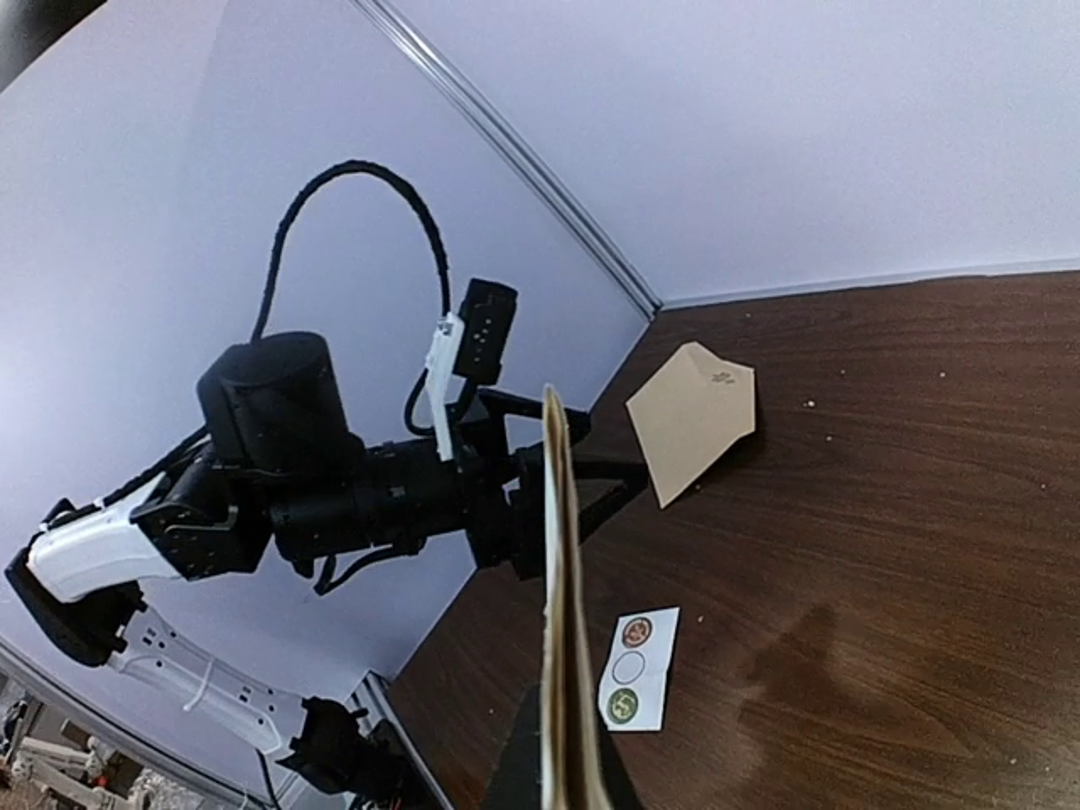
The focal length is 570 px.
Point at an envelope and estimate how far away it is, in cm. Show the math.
Pixel: (692, 412)
Edges: (642, 452), (742, 367)
Apparent size = sqrt((742 - 642)^2 + (452 - 367)^2) = 131 px
True size ≈ 15.5 cm
Depth = focal length * true size / apparent size = 570 * 15.5 / 131 = 67.4 cm
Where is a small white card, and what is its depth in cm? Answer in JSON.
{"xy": [635, 674], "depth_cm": 44.9}
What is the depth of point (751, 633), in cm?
40.6
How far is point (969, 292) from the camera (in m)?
0.456
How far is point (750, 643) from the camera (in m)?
0.400
